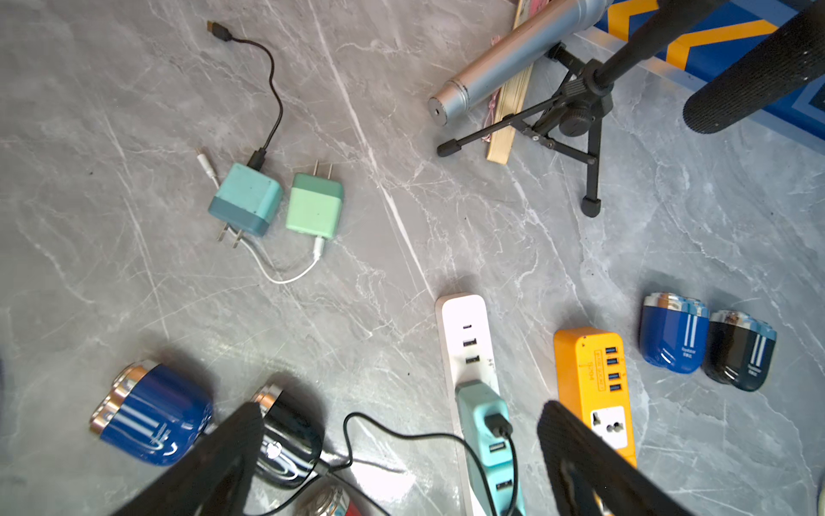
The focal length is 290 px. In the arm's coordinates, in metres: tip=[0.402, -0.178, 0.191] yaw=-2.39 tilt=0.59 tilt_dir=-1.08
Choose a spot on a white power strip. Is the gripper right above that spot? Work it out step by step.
White power strip: pixel (459, 308)
Spot straight below the gripper: (370, 332)
Error right in the picture ≈ 0.076 m
Error up in the picture ≈ 0.021 m
Picture right, in the arm's axes = (cos(yaw), sin(yaw)) = (cos(-2.39), sin(-2.39)) = (-0.731, -0.683)
Picture up, in the arm's axes = (-sin(yaw), cos(yaw)) = (0.683, -0.731)
Move = error right × picture right + error up × picture up = 0.076 × (-0.731, -0.683) + 0.021 × (0.683, -0.731) = (-0.041, -0.067) m
New position = tip + move = (0.402, -0.178) + (-0.041, -0.067) = (0.361, -0.245) m
Length of the move = √((-0.041)² + (-0.067)²) = 0.079 m
Lined up (within 0.02 m)? 0.079 ≥ 0.02, so no
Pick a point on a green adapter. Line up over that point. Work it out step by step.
Green adapter: pixel (316, 196)
Spot straight below the gripper: (370, 332)
Error right in the picture ≈ -0.048 m
Error up in the picture ≈ 0.109 m
Picture right, in the arm's axes = (cos(yaw), sin(yaw)) = (cos(-2.39), sin(-2.39)) = (-0.731, -0.683)
Picture up, in the arm's axes = (-sin(yaw), cos(yaw)) = (0.683, -0.731)
Move = error right × picture right + error up × picture up = -0.048 × (-0.731, -0.683) + 0.109 × (0.683, -0.731) = (0.110, -0.047) m
New position = tip + move = (0.402, -0.178) + (0.110, -0.047) = (0.512, -0.225) m
Length of the move = √(0.110² + (-0.047)²) = 0.120 m
Lined up before moving (within 0.02 m)? 0.120 ≥ 0.02, so no
